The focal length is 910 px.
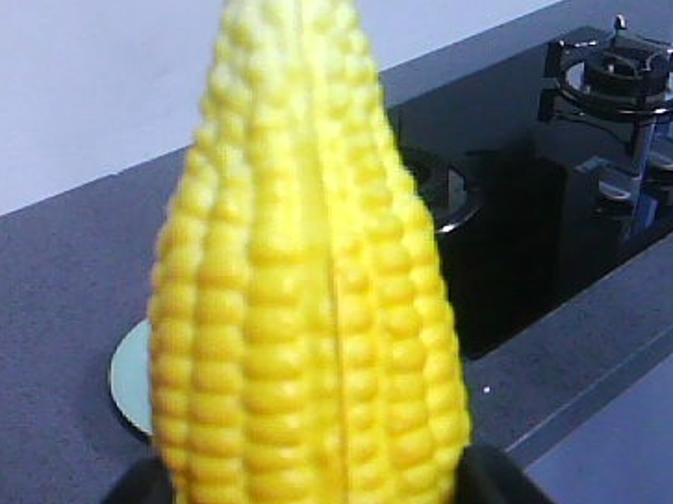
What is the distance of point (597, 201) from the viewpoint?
0.953 m

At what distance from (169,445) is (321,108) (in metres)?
0.044

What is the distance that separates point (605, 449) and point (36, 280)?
0.539 metres

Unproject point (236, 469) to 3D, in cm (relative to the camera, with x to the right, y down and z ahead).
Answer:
(-1.2, 2.5, 10.5)

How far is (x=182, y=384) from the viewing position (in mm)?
108

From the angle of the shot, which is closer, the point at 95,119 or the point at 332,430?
the point at 332,430

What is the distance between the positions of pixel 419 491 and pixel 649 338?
721mm

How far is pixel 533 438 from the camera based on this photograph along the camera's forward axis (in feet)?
2.297

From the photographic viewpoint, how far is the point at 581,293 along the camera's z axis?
0.826m

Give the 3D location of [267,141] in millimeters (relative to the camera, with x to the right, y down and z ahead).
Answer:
(-8, -13, 105)

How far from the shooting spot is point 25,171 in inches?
36.98

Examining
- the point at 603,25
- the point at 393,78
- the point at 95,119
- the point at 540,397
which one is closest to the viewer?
the point at 540,397

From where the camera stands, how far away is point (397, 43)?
4.092 feet

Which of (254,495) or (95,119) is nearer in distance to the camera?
(254,495)

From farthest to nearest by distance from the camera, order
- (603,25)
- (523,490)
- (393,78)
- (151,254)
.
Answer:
(603,25)
(393,78)
(151,254)
(523,490)

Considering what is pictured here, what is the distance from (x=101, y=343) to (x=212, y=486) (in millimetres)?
689

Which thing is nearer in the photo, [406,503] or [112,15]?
[406,503]

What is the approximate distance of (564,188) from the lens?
975 mm

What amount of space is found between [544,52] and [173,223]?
123.8 cm

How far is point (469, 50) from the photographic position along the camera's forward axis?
1298 mm

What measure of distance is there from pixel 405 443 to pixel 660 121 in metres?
1.077

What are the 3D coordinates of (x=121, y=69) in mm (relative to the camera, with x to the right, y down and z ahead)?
(-228, -193, 970)

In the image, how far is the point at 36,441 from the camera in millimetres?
680
